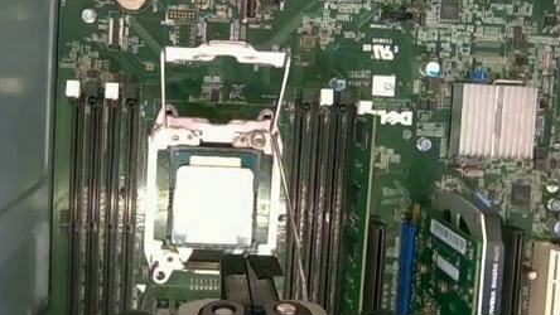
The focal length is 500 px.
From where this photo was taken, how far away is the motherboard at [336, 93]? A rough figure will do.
27 cm or so.
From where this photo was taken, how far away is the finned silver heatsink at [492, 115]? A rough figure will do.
28 cm or so.
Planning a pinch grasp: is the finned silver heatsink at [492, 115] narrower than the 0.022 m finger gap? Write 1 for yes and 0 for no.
0
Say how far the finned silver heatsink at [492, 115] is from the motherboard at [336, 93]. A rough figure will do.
9 cm
